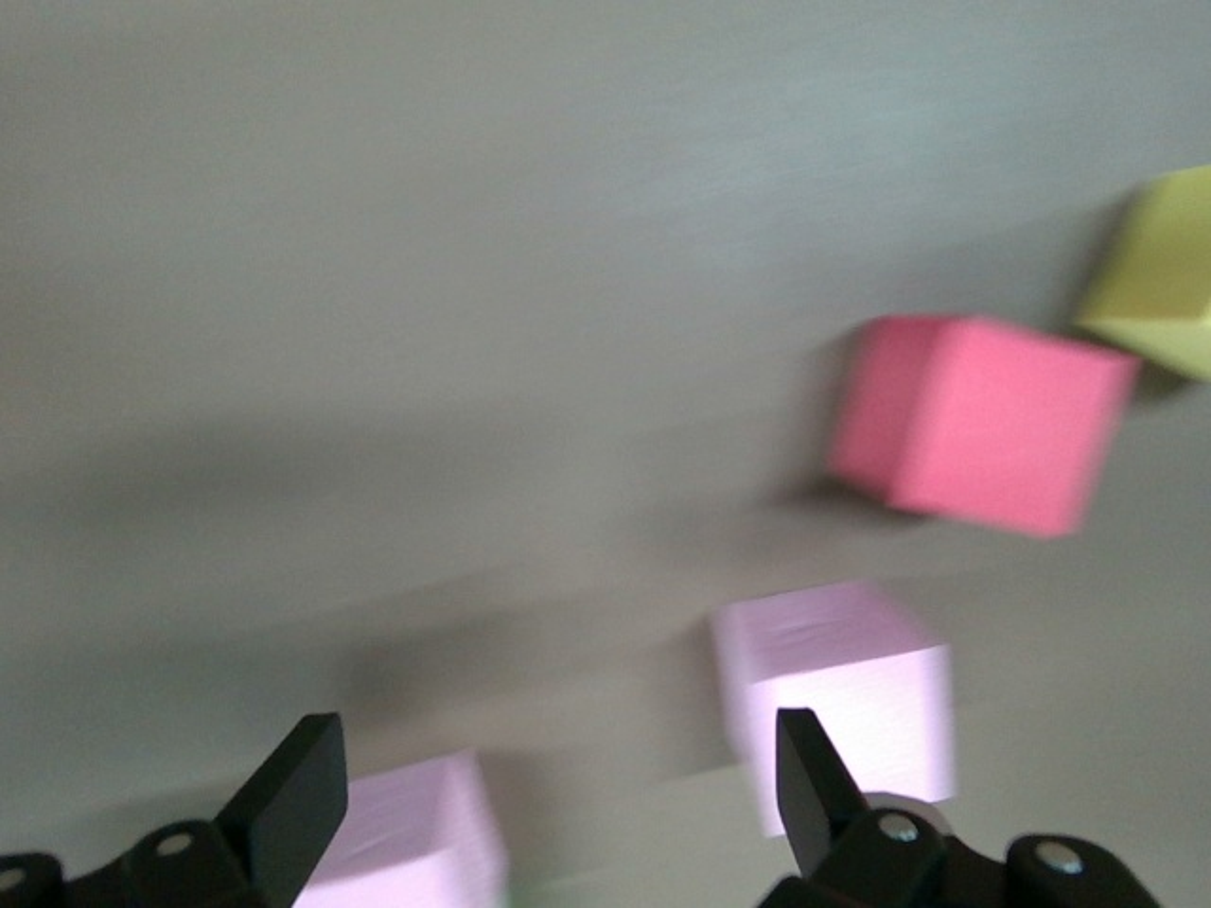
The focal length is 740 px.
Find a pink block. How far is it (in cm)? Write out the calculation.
Location: (981, 420)
Opposite edges: (956, 517), (1005, 324)
Span in pixels = sqrt((1005 - 956)**2 + (517 - 324)**2) = 199 px
Actual span ~ 6.3 cm
Depth = focal length * actual span / span in pixels = 740 * 6.3 / 199 = 23.4 cm
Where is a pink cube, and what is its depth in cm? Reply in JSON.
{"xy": [419, 840], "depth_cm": 25.3}
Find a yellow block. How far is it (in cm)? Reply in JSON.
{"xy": [1149, 294], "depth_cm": 26.0}
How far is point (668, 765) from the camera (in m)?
0.312
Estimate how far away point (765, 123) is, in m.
0.264
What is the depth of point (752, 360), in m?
0.281
